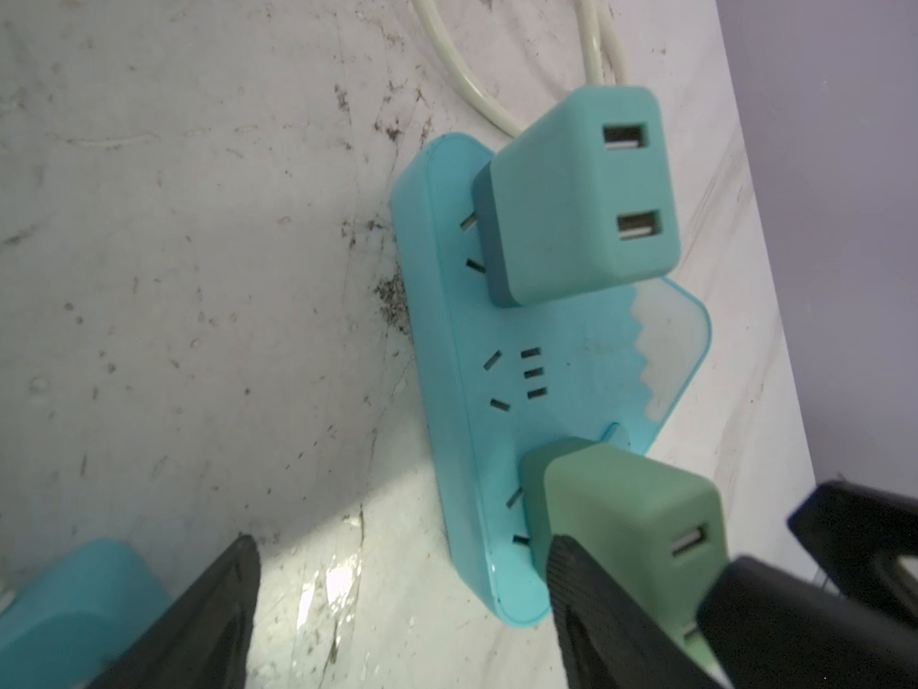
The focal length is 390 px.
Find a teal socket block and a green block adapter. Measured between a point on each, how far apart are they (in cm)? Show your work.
Teal socket block: pixel (574, 199), depth ~ 8.5 cm
Green block adapter: pixel (638, 510), depth ~ 8.6 cm
Gap in the image plane ~ 6.6 cm
Depth gap = 8.6 - 8.5 = 0.1 cm
Distance = sqrt(gap in the image plane**2 + depth gap**2) = sqrt(6.6**2 + 0.1**2) = 6.6 cm
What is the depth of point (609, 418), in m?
0.138
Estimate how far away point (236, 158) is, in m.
0.119
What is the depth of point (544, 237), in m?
0.094
